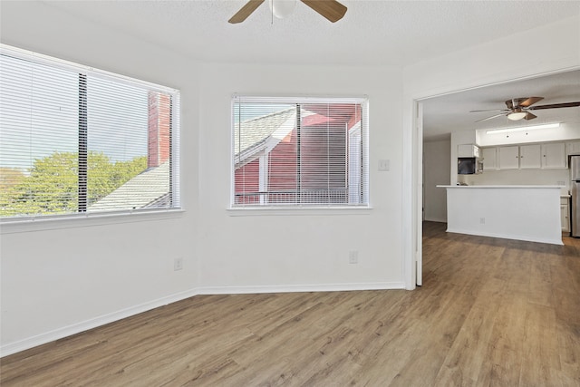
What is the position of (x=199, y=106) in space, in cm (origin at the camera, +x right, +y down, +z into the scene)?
(-92, -89, 277)

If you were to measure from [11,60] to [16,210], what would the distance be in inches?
39.7

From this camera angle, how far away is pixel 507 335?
2.04 metres

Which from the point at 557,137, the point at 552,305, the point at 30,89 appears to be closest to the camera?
the point at 30,89

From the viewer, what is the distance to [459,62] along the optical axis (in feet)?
8.43

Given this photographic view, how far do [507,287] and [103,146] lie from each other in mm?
4246

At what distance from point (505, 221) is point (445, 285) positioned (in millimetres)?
3883

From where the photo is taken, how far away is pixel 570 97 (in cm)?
414

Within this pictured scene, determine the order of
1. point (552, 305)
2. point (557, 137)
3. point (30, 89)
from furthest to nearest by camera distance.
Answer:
point (557, 137) → point (552, 305) → point (30, 89)

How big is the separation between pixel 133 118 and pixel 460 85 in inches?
119

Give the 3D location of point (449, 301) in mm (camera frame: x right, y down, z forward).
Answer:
(1547, 1049, 2641)

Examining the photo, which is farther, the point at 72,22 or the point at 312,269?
the point at 312,269

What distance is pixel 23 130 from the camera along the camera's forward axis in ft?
6.10

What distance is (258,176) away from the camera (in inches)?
113

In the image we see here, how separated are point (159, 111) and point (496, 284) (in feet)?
13.3

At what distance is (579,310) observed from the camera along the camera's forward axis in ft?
7.93

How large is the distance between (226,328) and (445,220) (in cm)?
748

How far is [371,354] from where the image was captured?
1812mm

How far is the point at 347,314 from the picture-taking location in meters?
2.35

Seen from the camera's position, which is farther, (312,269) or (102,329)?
(312,269)

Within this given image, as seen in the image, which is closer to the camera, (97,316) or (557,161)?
(97,316)

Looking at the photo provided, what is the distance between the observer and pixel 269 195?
2893mm

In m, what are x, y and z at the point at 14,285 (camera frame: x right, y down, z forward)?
(-1.86, 0.63, 1.84)
